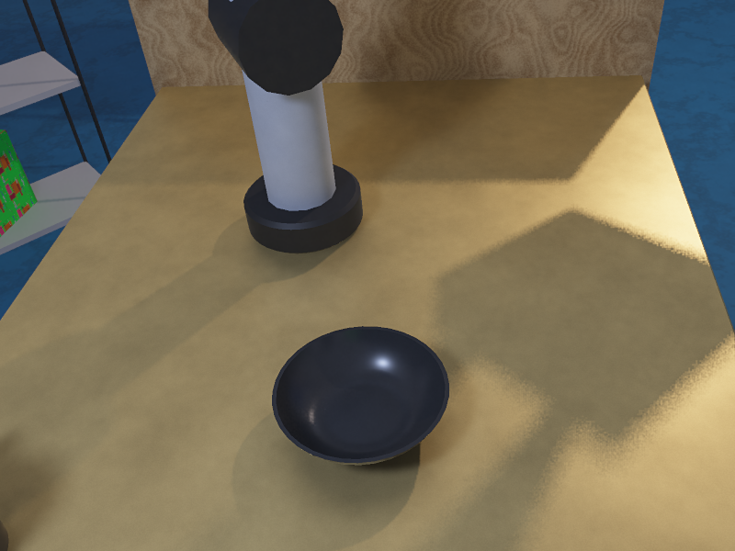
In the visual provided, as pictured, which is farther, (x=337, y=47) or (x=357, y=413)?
(x=337, y=47)

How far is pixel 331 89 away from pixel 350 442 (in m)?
0.554

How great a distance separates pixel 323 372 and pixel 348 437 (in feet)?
0.196

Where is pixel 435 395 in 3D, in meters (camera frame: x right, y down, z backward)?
(0.048, 0.085, -0.530)

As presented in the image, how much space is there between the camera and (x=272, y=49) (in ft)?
1.874

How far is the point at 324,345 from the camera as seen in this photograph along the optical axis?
56.7 cm

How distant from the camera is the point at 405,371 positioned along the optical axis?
0.559m

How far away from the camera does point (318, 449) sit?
508mm

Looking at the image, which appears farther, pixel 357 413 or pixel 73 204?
pixel 73 204

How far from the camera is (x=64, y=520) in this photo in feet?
1.635

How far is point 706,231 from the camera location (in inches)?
64.01

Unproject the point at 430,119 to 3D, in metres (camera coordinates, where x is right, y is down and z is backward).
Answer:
(0.073, -0.181, -0.869)

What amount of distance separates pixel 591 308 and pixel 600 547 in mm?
214

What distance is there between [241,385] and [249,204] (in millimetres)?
198

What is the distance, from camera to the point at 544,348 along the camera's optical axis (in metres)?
0.581

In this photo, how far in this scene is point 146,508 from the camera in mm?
500

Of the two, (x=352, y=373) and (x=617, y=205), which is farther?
(x=617, y=205)
